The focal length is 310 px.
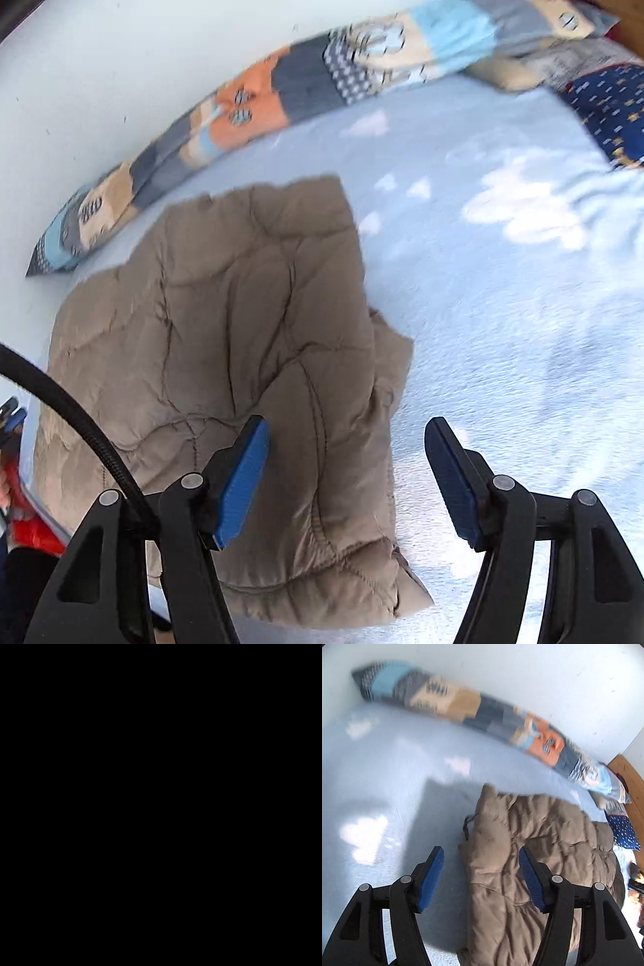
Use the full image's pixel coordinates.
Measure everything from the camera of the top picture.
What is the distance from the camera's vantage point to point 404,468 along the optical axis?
0.198m

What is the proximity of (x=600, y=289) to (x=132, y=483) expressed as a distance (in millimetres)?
334

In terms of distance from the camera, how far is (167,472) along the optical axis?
0.181 m

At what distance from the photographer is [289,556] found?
0.105 meters

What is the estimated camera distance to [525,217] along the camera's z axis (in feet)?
0.835

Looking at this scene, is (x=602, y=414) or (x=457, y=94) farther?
(x=457, y=94)

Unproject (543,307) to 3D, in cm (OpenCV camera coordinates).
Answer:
(18.7, -1.5, 20.8)

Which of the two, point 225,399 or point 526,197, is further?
point 526,197

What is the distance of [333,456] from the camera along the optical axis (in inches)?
4.96

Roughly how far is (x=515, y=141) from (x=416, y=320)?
1.097 feet

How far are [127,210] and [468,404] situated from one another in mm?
835

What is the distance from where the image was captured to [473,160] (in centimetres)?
32.9

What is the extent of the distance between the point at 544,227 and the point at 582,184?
0.380ft

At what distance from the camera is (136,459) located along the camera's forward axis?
0.188 meters

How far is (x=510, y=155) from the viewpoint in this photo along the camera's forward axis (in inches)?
12.09

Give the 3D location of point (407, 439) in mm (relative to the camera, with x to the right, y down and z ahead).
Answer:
(63, 87, 209)

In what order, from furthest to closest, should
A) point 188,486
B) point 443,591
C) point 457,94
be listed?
point 457,94 → point 443,591 → point 188,486
